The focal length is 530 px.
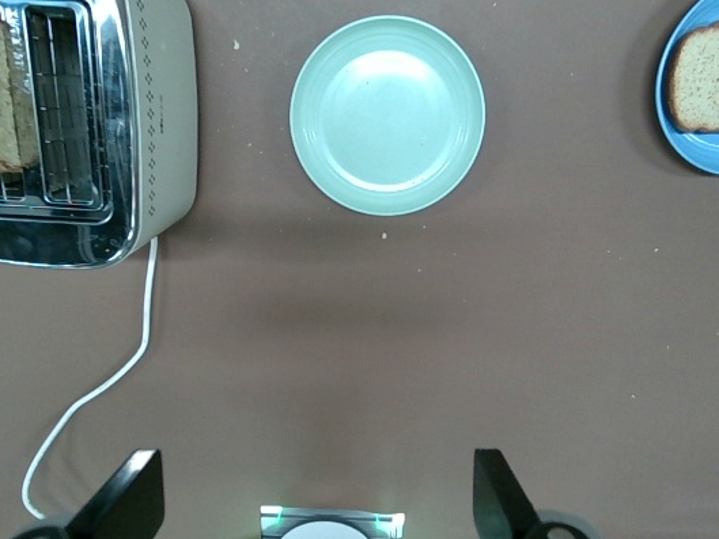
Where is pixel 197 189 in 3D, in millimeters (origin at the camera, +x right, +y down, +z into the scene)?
(-180, -89, 580)

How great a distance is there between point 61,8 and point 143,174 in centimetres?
12.5

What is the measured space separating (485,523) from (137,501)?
0.089 m

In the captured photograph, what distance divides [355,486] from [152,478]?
0.616 meters

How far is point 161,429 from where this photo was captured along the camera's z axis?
681mm

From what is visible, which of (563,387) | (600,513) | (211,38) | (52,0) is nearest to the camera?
(52,0)

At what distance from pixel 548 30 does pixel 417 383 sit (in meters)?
0.424

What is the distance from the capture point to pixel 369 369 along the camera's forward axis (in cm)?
65.3

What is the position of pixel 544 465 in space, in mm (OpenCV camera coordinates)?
(245, 259, 701)

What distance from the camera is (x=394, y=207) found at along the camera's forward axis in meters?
0.572

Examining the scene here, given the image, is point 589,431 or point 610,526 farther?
point 610,526

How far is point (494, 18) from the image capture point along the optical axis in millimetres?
528

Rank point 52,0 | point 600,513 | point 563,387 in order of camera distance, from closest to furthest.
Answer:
point 52,0
point 563,387
point 600,513

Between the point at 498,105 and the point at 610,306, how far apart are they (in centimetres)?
27.6

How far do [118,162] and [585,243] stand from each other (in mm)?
491

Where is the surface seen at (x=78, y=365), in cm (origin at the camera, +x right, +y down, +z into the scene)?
(-35.1, 12.0, 65.0)

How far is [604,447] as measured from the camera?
0.692 metres

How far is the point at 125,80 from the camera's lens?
37.6 cm

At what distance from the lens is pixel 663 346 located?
2.119ft

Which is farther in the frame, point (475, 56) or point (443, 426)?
point (443, 426)

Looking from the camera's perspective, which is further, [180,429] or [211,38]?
[180,429]

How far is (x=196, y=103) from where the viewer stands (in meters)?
0.532

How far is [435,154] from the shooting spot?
0.562m
